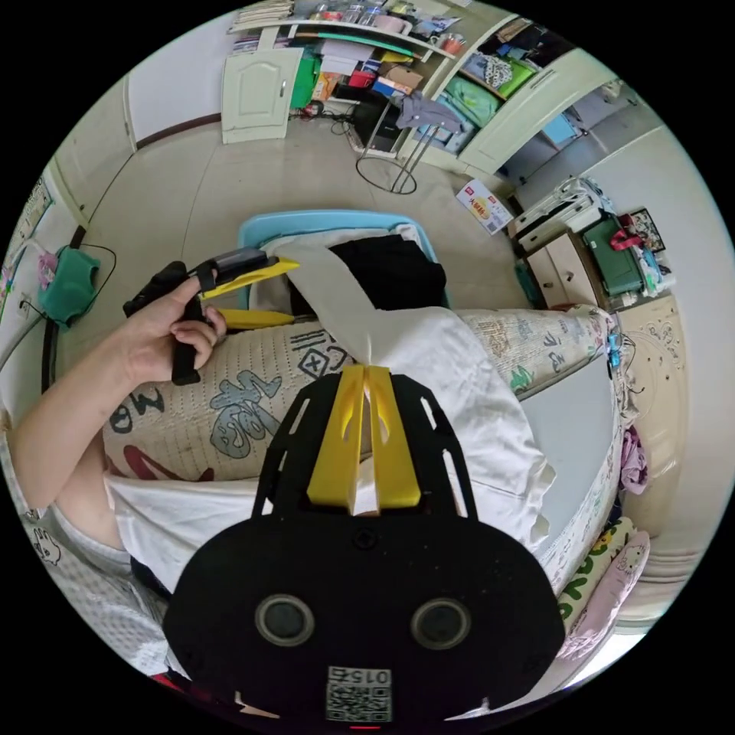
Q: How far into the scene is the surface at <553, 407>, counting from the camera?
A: Around 45.9cm.
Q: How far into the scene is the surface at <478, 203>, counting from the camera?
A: Around 136.0cm.
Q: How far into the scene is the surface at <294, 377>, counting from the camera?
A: Around 25.7cm.
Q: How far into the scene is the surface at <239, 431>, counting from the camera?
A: Around 22.2cm.
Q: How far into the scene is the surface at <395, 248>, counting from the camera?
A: Around 59.1cm.
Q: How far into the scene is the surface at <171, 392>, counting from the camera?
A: Around 20.6cm.
